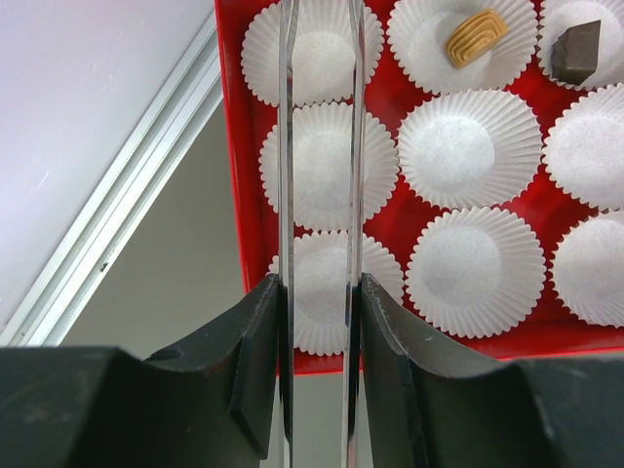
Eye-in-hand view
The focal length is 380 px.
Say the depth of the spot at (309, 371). 18.6 cm
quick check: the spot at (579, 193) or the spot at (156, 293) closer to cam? The spot at (579, 193)
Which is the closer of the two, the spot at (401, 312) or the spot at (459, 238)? The spot at (401, 312)
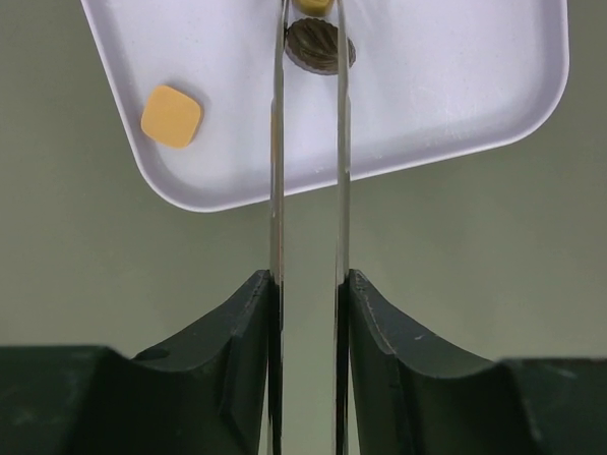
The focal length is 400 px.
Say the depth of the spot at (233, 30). 19.6 cm
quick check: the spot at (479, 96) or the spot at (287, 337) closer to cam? The spot at (479, 96)
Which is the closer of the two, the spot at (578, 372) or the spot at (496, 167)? The spot at (578, 372)
